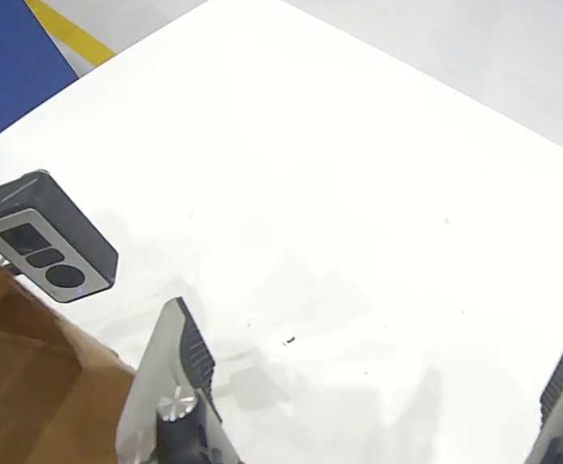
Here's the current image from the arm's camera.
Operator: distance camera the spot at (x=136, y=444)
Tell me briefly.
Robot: Looks like 86 mm.
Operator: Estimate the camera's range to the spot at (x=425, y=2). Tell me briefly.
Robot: About 1794 mm from the camera.
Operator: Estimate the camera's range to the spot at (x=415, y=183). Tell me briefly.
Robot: I'd say 439 mm.
